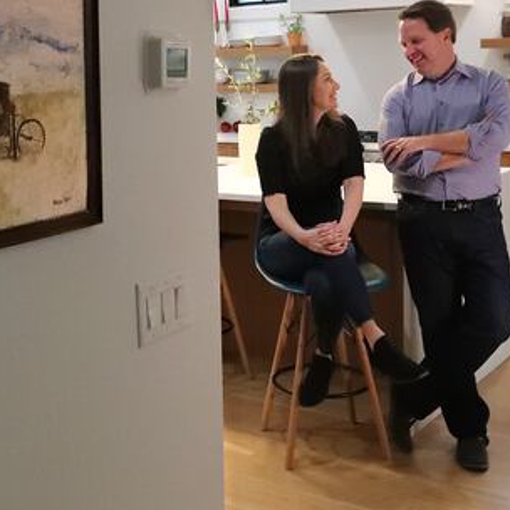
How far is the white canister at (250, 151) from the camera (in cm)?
446.1
